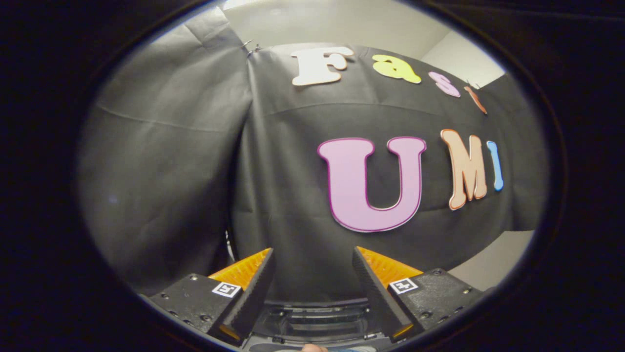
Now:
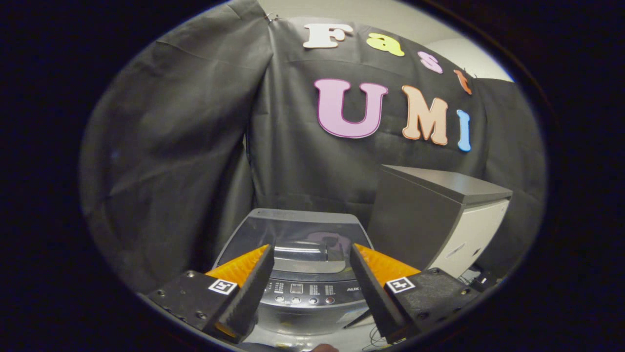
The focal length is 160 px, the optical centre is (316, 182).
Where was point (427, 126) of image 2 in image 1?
[471, 182]
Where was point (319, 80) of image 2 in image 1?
[325, 142]
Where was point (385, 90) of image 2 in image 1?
[423, 144]
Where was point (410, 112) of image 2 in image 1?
[455, 170]
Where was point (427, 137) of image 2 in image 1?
[471, 196]
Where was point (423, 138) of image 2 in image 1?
[468, 200]
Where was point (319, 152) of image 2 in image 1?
[339, 256]
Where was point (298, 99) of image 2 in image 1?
[296, 178]
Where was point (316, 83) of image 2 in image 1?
[321, 148]
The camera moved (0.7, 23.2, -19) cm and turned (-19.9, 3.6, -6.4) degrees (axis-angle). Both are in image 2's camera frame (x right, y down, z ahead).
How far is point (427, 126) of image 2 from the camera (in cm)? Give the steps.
Match in image 1: (471, 182)
Lens distortion: too large to triangulate
Estimated depth ≈ 57.9 cm
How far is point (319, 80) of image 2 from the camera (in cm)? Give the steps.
Match in image 1: (325, 142)
Lens distortion: too large to triangulate
Estimated depth ≈ 54.3 cm
